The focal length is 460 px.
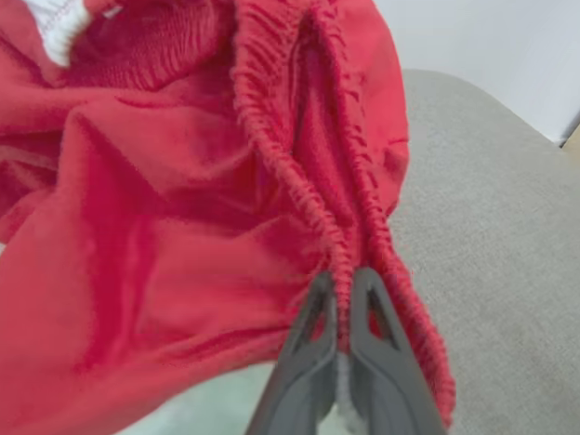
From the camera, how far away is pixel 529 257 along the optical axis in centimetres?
32.0

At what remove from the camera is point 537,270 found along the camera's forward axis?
0.31 meters

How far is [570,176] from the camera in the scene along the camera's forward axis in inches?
18.96

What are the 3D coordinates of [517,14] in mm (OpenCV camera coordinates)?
(394, -352, 782)

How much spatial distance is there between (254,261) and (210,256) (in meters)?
0.02

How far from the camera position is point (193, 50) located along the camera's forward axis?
0.507ft

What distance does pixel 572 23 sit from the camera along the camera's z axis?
0.88 m

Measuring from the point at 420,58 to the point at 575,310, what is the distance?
0.55m

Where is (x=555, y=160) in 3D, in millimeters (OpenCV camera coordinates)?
(307, -67, 502)

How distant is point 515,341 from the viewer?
0.824ft

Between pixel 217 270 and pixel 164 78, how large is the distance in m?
0.07

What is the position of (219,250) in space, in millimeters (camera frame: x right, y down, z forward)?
(-22, 11, 151)

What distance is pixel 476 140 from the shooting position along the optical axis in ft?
1.49

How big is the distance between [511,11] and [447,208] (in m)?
0.62

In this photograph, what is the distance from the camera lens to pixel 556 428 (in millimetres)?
218

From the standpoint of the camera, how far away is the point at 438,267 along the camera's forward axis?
27.3cm
